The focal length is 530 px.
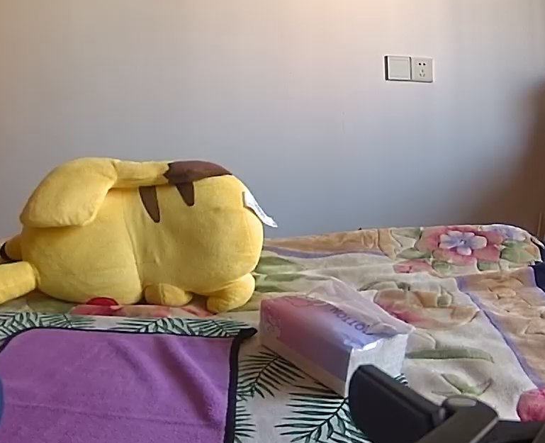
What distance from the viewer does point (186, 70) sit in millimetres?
1731

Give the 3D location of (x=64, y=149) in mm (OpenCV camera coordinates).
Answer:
(-746, -267, 1783)

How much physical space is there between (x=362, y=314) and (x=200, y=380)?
18.1 centimetres

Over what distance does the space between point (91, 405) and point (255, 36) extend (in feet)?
4.92

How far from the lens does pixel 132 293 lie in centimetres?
77.0

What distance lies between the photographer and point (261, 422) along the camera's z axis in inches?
17.95

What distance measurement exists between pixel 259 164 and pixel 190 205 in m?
1.04

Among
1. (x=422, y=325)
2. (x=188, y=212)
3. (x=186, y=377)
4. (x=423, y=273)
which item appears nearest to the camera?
(x=186, y=377)

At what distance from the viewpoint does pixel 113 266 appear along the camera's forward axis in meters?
0.75

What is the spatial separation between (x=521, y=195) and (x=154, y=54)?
1.42 metres

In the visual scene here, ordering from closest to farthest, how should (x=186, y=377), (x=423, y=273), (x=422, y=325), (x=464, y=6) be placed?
1. (x=186, y=377)
2. (x=422, y=325)
3. (x=423, y=273)
4. (x=464, y=6)

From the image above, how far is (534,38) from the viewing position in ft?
5.58

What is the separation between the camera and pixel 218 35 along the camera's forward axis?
5.606ft

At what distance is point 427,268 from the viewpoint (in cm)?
95.5

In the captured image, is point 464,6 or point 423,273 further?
point 464,6

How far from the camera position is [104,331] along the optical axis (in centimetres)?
63.2

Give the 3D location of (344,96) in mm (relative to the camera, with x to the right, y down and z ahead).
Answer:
(255, -426, 1756)

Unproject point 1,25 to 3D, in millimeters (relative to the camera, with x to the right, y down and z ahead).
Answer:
(-975, -753, 1669)

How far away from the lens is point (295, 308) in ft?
1.89

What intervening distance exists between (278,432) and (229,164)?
142.5cm

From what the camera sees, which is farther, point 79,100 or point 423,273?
point 79,100

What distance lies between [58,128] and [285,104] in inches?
32.11

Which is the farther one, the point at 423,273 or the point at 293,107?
the point at 293,107
